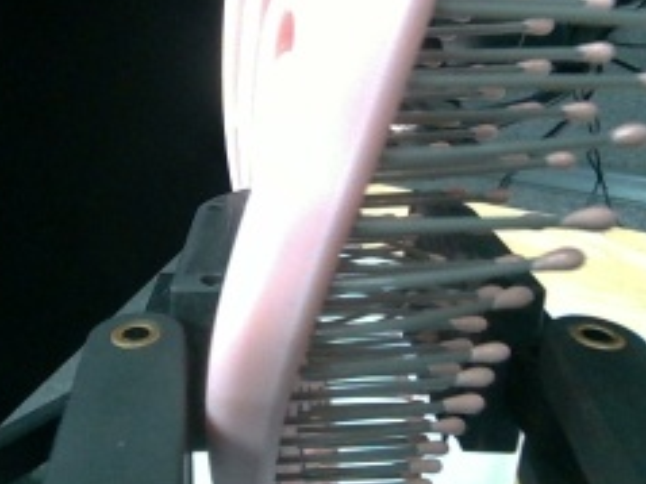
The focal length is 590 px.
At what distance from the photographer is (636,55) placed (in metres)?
1.547

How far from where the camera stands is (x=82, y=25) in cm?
104.7

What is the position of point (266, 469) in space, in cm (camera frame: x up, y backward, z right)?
(-2.6, -6.8, -0.7)

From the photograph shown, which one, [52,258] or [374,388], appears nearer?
[374,388]

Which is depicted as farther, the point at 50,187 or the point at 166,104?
the point at 166,104

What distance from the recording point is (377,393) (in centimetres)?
7.7

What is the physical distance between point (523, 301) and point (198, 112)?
4.227ft

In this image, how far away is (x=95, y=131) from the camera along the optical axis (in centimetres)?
112.5

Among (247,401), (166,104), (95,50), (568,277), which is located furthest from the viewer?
(166,104)

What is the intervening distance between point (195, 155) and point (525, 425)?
1.301 metres

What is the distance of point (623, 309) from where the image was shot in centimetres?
38.9

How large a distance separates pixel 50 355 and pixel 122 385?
1277mm

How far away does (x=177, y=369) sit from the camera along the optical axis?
0.065 m

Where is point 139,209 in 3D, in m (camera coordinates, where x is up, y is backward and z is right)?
(0.071, -1.250, -0.402)

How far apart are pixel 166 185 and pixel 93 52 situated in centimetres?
32.7

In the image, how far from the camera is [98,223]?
1.186 meters

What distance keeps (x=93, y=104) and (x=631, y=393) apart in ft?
3.880

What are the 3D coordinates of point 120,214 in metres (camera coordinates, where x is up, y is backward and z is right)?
(0.058, -1.220, -0.433)

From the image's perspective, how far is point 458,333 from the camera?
7.8 cm

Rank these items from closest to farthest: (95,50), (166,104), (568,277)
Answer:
(568,277)
(95,50)
(166,104)

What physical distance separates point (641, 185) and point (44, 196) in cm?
118.9

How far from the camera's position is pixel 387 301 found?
0.072m

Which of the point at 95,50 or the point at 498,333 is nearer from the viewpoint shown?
the point at 498,333
